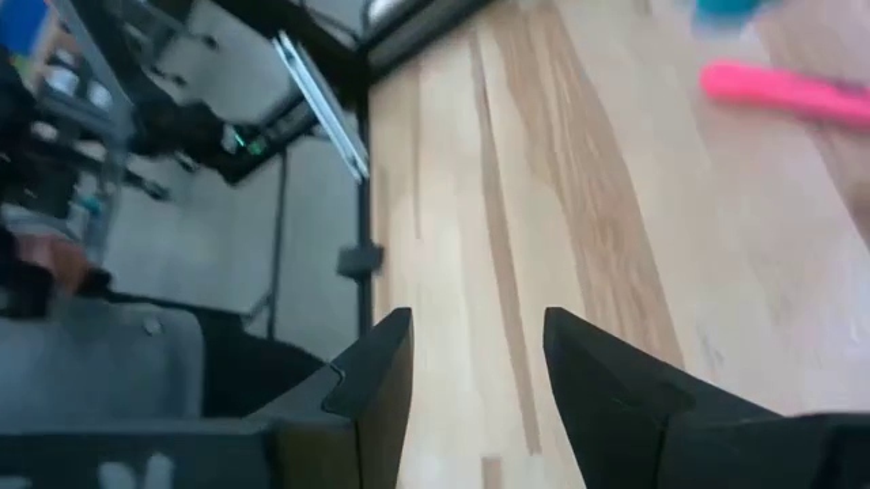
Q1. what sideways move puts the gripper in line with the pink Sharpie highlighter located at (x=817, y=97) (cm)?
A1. 17.4 to the right

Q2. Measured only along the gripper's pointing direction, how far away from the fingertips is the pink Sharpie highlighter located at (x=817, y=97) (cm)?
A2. 12.8

